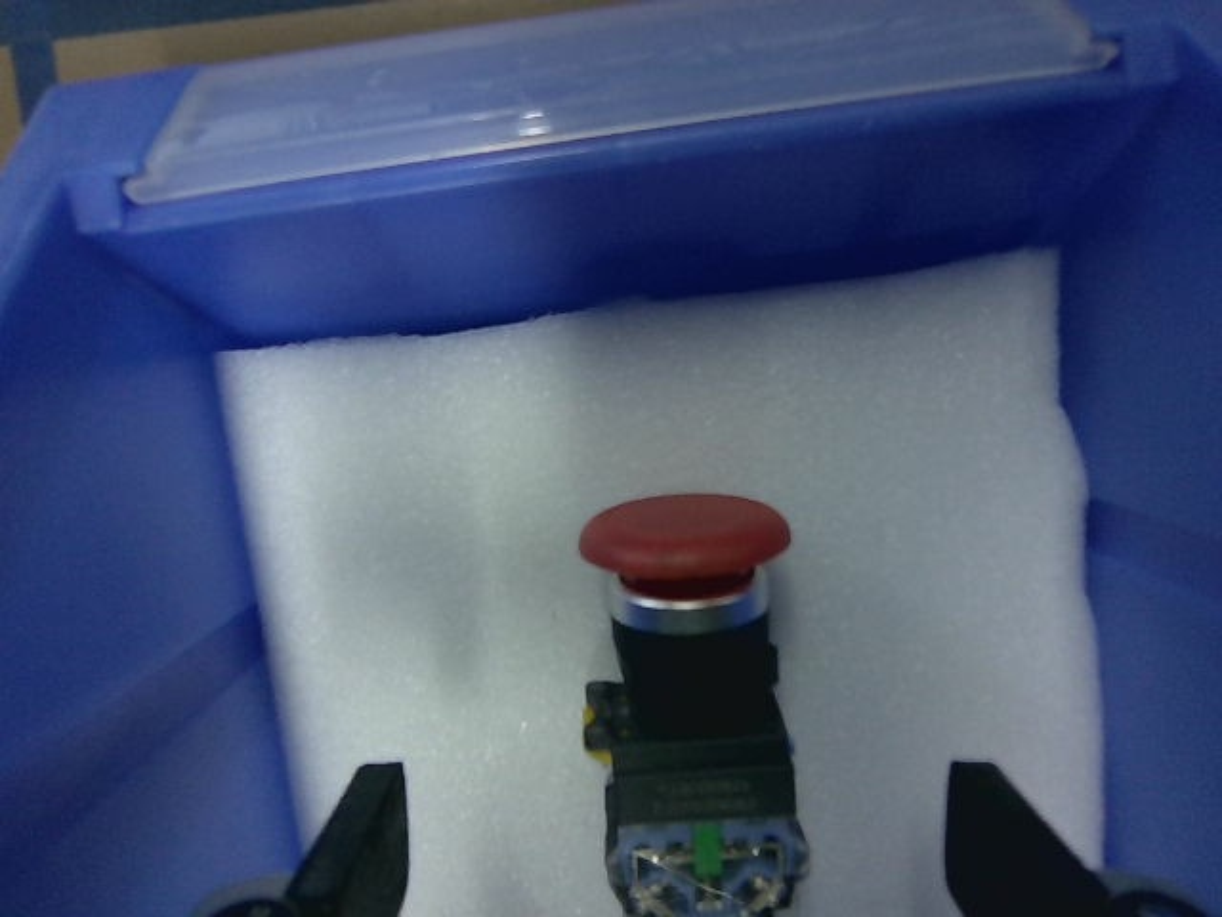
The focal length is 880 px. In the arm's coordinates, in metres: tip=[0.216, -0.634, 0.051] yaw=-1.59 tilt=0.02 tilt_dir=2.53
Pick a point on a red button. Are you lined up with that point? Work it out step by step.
Red button: at (684, 535)
Going straight down, the gripper lands at: (681, 758)
Gap right in the image ≈ 0.000 m
Gap up in the image ≈ 0.042 m
Image right, in the arm's axes = (cos(yaw), sin(yaw)) = (cos(-1.59), sin(-1.59)) = (-0.019, -1.000)
Image up, in the arm's axes = (-sin(yaw), cos(yaw)) = (1.000, -0.019)
Move = gap right × image right + gap up × image up = 0.000 × (-0.019, -1.000) + 0.042 × (1.000, -0.019) = (0.042, -0.001) m
Target = tip + move = (0.216, -0.634) + (0.042, -0.001) = (0.258, -0.635) m
Distance to move = √(0.042² + (-0.001)²) = 0.042 m
Lined up (within 0.02 m)? 0.042 ≥ 0.02, so no
